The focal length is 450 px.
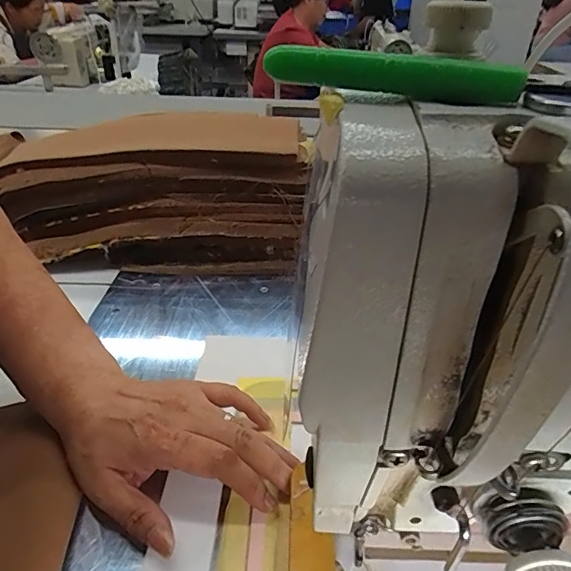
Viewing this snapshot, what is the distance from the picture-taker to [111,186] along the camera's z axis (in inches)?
21.83

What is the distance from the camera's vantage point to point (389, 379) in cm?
12.1

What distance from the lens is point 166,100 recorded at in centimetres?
160.0

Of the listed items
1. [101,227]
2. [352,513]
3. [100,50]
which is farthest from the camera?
[100,50]

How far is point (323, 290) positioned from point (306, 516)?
0.684ft

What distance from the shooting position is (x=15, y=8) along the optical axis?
6.399ft

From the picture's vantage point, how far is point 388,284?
10.5 centimetres

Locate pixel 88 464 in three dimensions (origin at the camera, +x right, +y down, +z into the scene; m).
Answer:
(-0.125, 0.114, 0.288)

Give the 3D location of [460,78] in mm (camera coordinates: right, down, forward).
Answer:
(42, -50, 110)

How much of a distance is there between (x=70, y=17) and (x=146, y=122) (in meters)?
0.99

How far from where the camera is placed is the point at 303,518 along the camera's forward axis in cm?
26.8

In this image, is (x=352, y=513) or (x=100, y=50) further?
(x=100, y=50)

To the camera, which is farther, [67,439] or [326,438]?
[67,439]

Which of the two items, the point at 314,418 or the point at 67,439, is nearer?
the point at 314,418

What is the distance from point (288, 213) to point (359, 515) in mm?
419

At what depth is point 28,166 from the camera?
0.56 metres

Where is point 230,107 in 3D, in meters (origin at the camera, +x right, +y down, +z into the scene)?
(-0.175, -0.563, 1.435)

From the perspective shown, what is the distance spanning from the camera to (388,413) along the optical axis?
129mm

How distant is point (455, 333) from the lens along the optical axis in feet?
0.38

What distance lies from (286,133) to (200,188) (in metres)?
0.99

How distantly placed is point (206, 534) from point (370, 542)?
0.10 metres

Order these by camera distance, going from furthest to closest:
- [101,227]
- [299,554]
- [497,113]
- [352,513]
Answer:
[101,227] → [299,554] → [352,513] → [497,113]

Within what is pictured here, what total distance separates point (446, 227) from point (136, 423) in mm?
250
